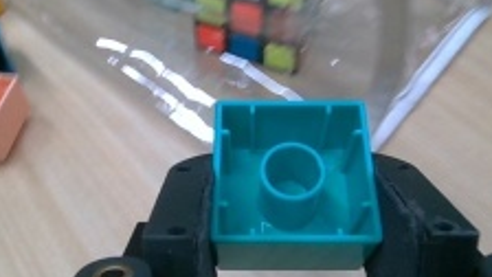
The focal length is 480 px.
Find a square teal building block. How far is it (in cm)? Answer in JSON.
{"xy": [306, 170], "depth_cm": 10.2}
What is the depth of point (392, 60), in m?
0.15
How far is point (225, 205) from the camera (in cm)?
9.4
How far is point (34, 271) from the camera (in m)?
0.17
